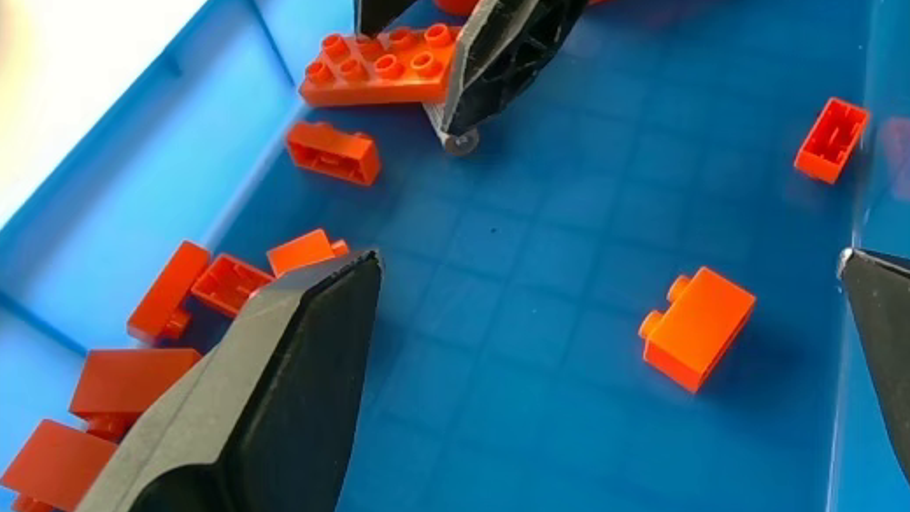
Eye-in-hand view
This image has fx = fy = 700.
Operator: wondering how long the orange brick at pixel x=688, y=341 is
Robot: 1.2 in.
Operator: Estimate how far from the lens the large shallow bright-blue plastic bin at pixel x=528, y=460 is.
Robot: 7.6 in.
Operator: What width must the gripper clear to close on the orange brick at pixel x=688, y=341?
Robot: 0.7 in.
Operator: Estimate depth: the orange brick at pixel x=688, y=341.
Robot: 7.5 in.
